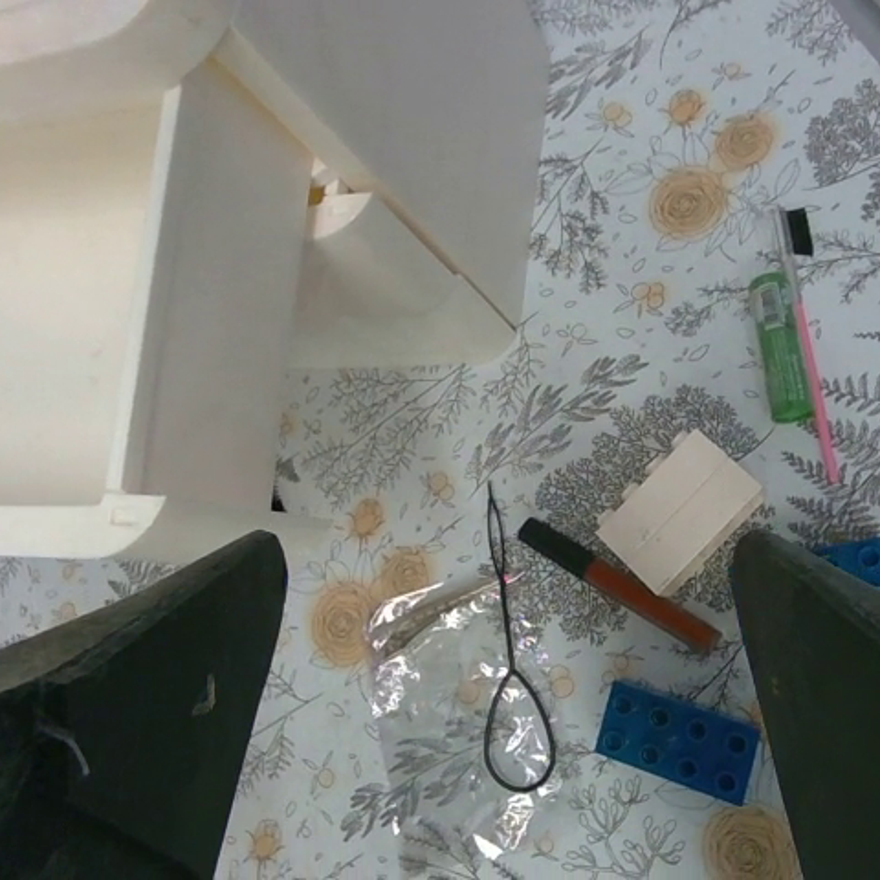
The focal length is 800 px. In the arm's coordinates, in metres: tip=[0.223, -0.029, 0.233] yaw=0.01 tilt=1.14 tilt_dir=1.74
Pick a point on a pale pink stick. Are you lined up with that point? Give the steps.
Pale pink stick: at (814, 380)
Going straight down, the gripper lands at: (684, 602)
Error right in the picture ≈ 0.064 m
Error up in the picture ≈ 0.096 m
Picture right, in the arm's axes = (cos(yaw), sin(yaw)) = (cos(0.01), sin(0.01)) = (1.000, 0.010)
Picture up, in the arm's axes = (-sin(yaw), cos(yaw)) = (-0.010, 1.000)
Move = error right * picture right + error up * picture up = 0.064 * (1.000, 0.010) + 0.096 * (-0.010, 1.000) = (0.063, 0.097) m
Target = tip + move = (0.223, -0.029) + (0.063, 0.097) = (0.286, 0.068) m
Length of the move = sqrt(0.063^2 + 0.097^2) = 0.116 m
Lined up (within 0.02 m)? 0.116 >= 0.02, so no
